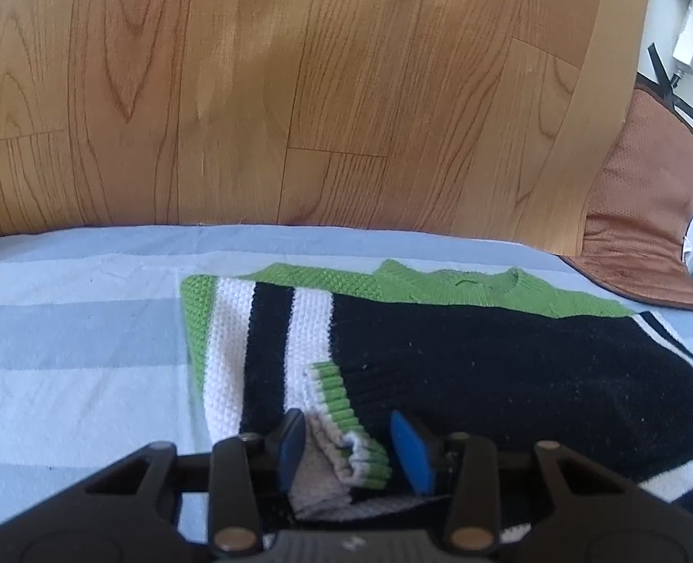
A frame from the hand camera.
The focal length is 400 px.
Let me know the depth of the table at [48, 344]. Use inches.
7.1 inches
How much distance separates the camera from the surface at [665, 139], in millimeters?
389 millimeters
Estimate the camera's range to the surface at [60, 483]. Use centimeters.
11.9 centimeters
